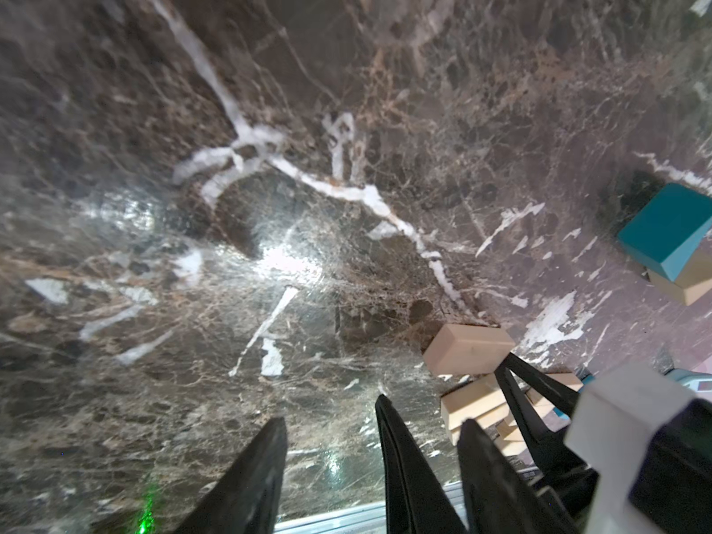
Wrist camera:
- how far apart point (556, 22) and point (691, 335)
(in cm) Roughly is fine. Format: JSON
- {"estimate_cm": 53}
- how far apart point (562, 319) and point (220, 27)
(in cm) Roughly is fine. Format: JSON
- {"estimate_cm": 27}
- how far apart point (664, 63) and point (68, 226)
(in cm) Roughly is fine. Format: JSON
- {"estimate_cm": 23}
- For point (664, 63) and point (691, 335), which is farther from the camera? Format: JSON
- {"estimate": "point (691, 335)"}
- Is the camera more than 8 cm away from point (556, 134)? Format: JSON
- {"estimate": true}
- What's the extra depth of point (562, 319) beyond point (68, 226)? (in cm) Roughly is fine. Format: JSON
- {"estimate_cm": 14}
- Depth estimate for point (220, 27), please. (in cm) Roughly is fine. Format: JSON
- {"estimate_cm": 8}
